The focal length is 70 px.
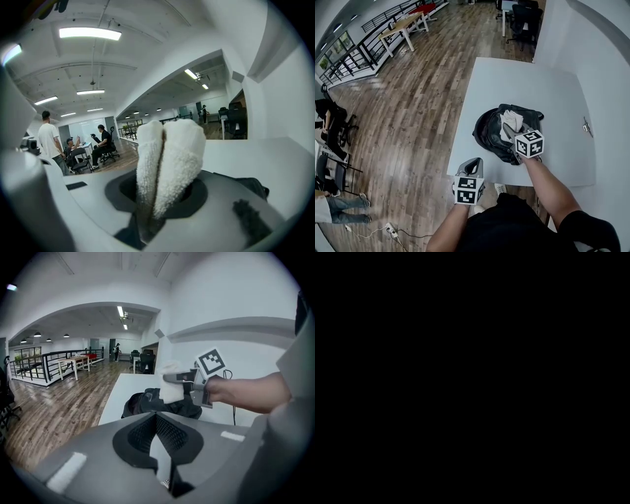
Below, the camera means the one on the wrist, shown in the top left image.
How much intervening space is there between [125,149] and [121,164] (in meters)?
1.429

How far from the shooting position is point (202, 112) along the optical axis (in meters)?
4.870

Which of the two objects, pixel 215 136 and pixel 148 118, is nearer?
pixel 215 136

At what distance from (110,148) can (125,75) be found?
3381mm

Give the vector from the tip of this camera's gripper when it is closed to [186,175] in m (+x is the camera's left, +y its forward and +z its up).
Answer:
(-0.028, -0.057, 0.016)

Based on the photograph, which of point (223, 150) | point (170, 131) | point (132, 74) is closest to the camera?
point (170, 131)

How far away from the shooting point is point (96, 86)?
310.7 cm

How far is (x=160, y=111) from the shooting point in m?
5.014

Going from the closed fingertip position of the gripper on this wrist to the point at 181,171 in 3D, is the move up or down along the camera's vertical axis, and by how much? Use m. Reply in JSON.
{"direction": "up", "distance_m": 0.018}

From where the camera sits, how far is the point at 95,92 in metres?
2.470

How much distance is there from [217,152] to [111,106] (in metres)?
6.987

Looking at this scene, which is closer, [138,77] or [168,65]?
[168,65]

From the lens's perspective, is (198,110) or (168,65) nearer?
(168,65)

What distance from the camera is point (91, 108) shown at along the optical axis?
4.497 metres

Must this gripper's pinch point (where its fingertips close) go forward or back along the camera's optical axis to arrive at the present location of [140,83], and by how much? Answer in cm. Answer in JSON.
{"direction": "forward", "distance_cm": 250.7}

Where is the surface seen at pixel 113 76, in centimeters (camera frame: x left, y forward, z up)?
(225.6, 290.5, 245.8)

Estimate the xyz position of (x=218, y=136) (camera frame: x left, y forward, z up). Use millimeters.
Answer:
(-2257, 2360, -369)

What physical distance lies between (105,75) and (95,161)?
3632 millimetres

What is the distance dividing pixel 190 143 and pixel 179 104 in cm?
537.5

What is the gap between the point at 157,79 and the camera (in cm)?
197.2

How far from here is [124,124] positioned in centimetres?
540.4

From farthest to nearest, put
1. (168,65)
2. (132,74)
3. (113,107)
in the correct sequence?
(113,107) → (132,74) → (168,65)

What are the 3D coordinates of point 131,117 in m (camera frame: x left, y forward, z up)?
(2.072, 5.346, 0.711)

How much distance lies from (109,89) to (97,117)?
2.582 m

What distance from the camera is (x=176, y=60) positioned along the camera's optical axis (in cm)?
140.9

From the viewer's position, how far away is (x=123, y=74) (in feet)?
9.772

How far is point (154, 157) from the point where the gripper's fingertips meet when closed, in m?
0.055
